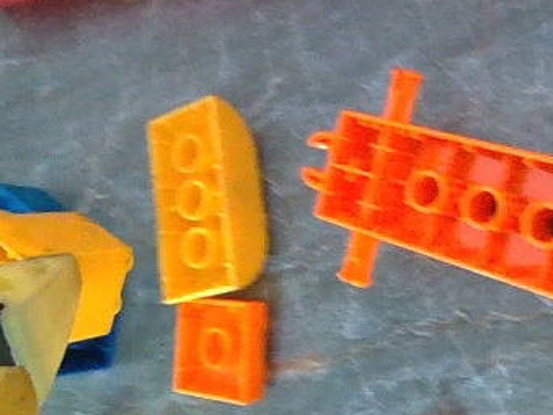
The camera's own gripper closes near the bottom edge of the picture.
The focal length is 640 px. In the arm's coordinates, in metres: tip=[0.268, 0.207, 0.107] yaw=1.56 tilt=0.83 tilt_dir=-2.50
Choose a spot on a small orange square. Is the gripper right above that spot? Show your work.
Small orange square: pixel (221, 332)
Where the gripper would land: (548, 343)
Gap right in the image: about -0.103 m
Gap up in the image: about -0.001 m
Image right, in the arm's axes = (cos(yaw), sin(yaw)) = (cos(1.56), sin(1.56)) = (0.011, 1.000)
Image up, in the arm's axes = (-sin(yaw), cos(yaw)) = (-1.000, 0.011)
Move = gap right * image right + gap up * image up = -0.103 * (0.011, 1.000) + (-0.001) * (-1.000, 0.011) = (0.000, -0.103) m
Target = tip + move = (0.268, 0.207) + (0.000, -0.103) = (0.268, 0.104) m
Distance to move = sqrt(0.000^2 + (-0.103)^2) = 0.103 m
Lined up (within 0.02 m)? 0.103 >= 0.02, so no
